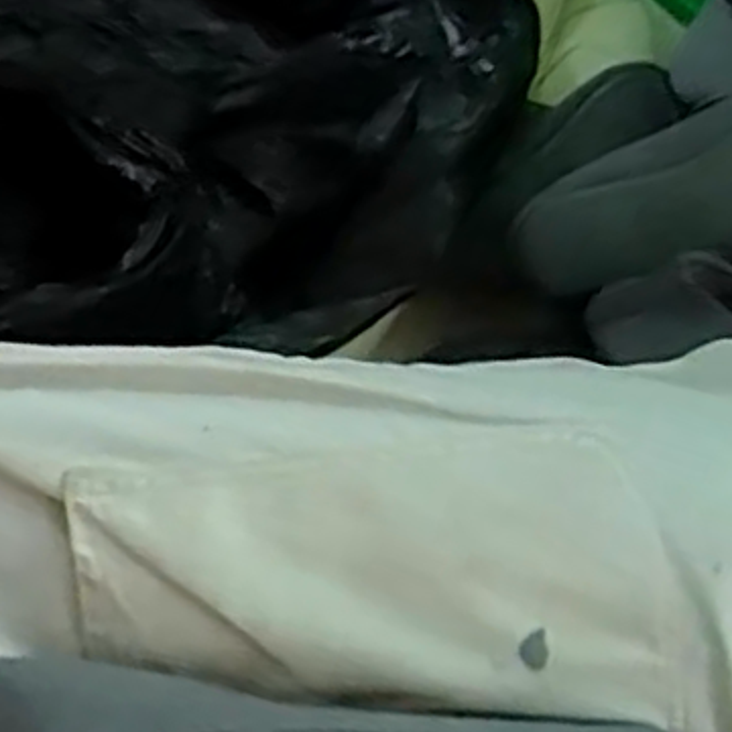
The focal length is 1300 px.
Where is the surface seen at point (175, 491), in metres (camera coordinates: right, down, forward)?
(-0.050, 0.032, 0.346)

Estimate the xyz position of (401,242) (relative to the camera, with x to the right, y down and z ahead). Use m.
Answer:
(0.021, -0.072, 0.753)

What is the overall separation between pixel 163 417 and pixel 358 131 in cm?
41.5

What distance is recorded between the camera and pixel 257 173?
74.4 centimetres

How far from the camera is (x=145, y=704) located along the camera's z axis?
0.320 m

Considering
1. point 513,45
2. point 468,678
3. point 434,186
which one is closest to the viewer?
point 468,678

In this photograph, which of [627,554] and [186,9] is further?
[186,9]

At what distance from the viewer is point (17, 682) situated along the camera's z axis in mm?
320

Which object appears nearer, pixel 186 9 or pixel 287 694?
pixel 287 694

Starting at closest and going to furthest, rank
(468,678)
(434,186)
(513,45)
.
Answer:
(468,678), (434,186), (513,45)

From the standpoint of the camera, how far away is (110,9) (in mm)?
728

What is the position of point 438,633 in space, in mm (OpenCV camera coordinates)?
(18, 67, 335)

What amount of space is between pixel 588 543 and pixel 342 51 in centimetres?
49.5

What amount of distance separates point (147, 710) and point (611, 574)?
0.119 m

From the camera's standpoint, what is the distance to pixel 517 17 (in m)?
0.802

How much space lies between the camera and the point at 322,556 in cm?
34.3

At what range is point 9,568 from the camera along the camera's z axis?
34.3 cm

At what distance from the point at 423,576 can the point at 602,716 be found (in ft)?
0.187

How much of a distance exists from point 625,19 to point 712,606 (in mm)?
701

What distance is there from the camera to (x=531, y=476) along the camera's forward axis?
0.352 m

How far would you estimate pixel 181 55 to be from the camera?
75.2cm

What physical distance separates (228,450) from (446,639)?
7.6 centimetres

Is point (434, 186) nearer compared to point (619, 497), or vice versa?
point (619, 497)
